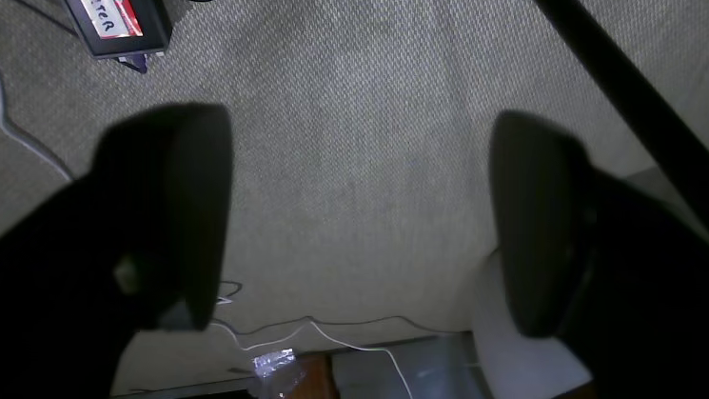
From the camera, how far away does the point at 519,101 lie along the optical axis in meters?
0.87

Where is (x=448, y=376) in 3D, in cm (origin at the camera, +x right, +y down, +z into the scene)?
(25.6, 48.0, 142.9)

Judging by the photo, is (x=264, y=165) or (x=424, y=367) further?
(x=424, y=367)

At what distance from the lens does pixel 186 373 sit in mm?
1432

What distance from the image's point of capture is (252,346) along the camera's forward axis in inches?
54.14

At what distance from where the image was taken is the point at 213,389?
1464 mm

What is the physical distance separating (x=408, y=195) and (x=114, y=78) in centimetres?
54.9

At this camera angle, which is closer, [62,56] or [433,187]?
[62,56]

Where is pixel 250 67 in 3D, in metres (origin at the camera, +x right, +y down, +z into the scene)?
(-0.149, -0.190, 0.745)

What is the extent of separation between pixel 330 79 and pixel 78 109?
0.37 metres

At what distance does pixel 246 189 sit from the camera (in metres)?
0.93

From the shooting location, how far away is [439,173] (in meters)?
0.97

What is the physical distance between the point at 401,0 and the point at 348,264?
62.0cm

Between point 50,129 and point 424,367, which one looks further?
point 424,367

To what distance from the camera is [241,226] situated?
3.304 ft

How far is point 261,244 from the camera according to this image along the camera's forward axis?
105.8 centimetres

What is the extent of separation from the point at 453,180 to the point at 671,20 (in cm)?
43.1

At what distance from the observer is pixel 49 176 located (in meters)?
0.84

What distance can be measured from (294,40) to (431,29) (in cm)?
19.6

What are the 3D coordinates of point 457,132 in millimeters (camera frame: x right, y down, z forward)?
(178, -116, 904)

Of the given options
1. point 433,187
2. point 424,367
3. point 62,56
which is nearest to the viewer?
point 62,56

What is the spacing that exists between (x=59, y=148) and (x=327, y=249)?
0.53m

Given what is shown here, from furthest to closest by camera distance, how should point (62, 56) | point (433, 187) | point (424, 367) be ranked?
point (424, 367) > point (433, 187) > point (62, 56)
